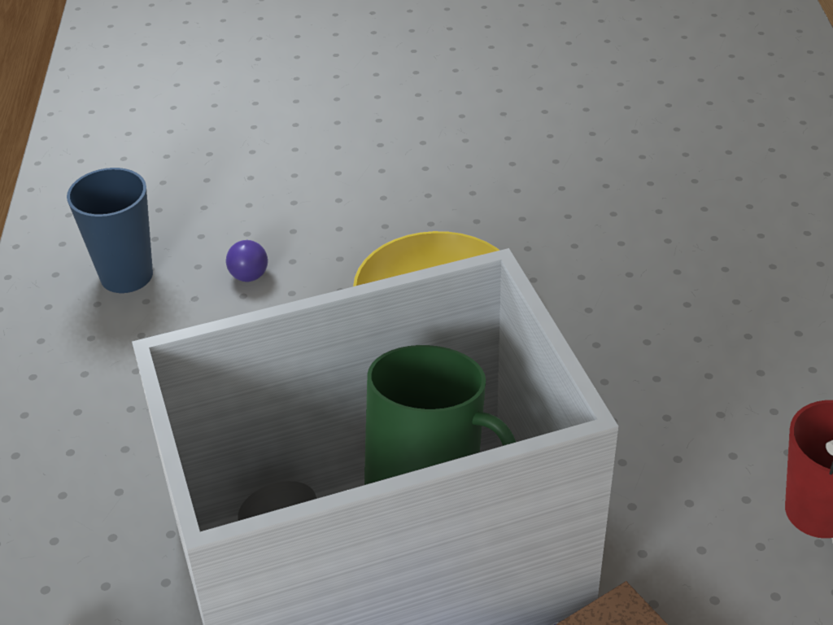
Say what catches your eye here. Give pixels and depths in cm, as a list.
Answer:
- cup [117,231]: 126.6 cm
- mug [421,430]: 93.4 cm

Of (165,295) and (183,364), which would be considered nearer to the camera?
(183,364)

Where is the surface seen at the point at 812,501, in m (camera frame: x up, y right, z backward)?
(-0.142, 0.296, -0.976)

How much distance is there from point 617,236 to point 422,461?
51.2 centimetres

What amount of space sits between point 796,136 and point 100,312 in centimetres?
80.4

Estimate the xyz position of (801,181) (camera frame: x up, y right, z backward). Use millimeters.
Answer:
(144, 425, -1437)

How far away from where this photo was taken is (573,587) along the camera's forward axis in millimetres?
1009

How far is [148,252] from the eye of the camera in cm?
132.0

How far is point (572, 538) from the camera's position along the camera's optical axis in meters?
0.96

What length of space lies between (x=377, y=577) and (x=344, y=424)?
19.8 centimetres

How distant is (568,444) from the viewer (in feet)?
2.91

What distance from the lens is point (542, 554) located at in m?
0.96

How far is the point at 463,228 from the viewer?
139.3 centimetres

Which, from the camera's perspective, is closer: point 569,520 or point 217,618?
point 217,618

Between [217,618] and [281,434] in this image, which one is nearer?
[217,618]

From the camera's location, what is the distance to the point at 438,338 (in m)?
1.05

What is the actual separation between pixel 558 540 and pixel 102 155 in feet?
2.62

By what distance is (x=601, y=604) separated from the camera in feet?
3.27
